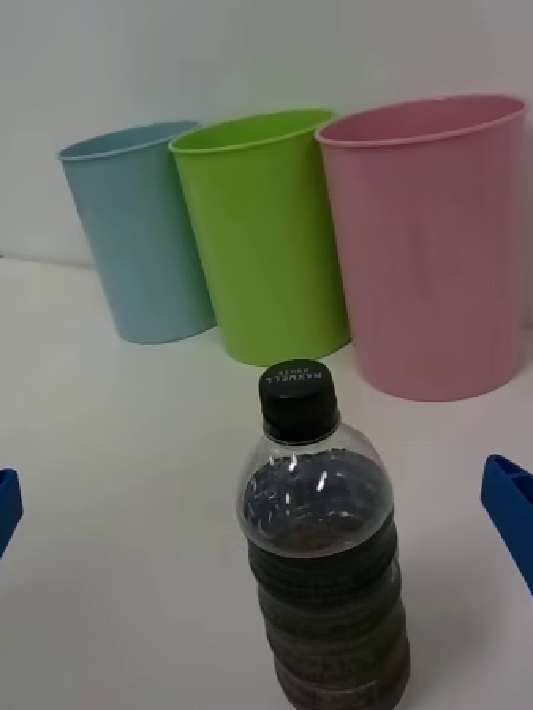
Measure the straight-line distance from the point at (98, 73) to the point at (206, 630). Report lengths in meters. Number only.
0.673
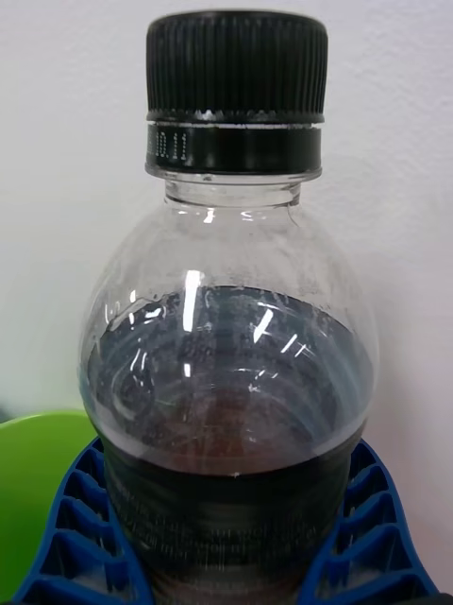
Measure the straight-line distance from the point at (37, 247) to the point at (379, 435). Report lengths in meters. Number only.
0.240
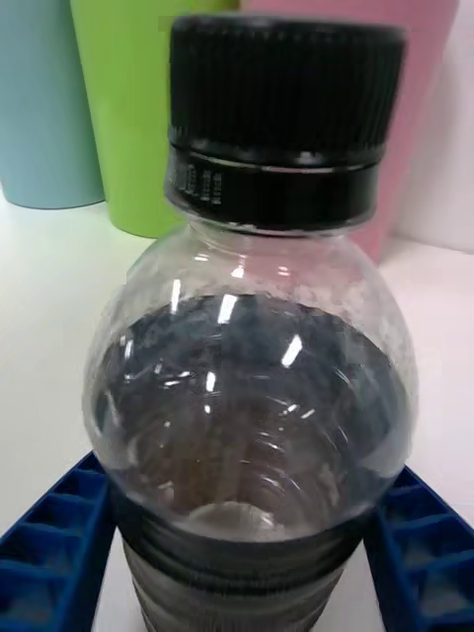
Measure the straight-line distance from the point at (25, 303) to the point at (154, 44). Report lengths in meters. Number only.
0.233
